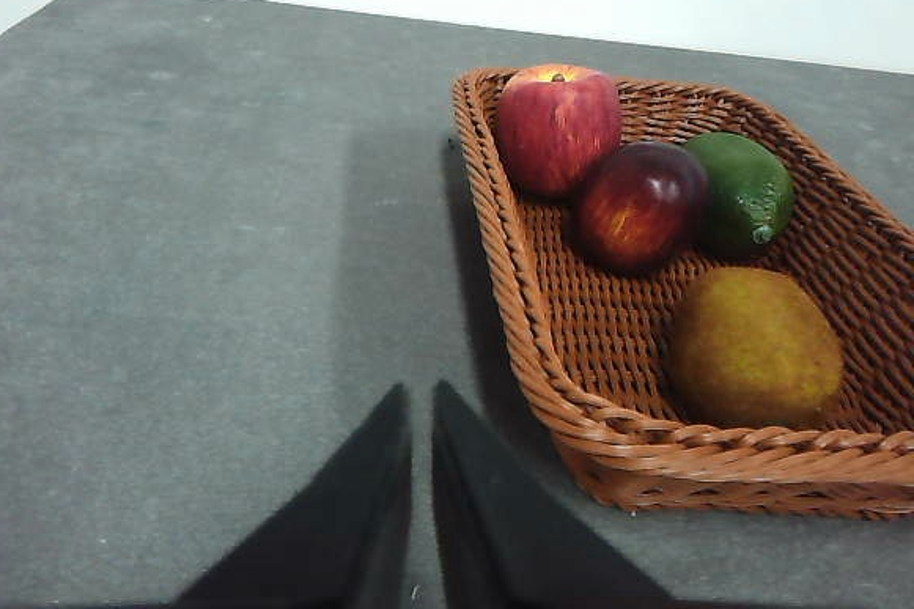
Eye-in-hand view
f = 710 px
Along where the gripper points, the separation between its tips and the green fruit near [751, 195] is 9 in.
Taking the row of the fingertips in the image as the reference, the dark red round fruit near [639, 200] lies above it.
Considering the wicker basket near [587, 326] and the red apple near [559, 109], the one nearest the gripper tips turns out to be the wicker basket.
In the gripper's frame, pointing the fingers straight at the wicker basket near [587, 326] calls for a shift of 3 in to the right and 3 in down.
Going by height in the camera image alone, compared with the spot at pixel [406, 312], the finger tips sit lower.
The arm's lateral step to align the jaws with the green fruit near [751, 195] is 6 in to the right.
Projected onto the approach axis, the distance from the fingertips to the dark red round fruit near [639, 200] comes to 8 in.
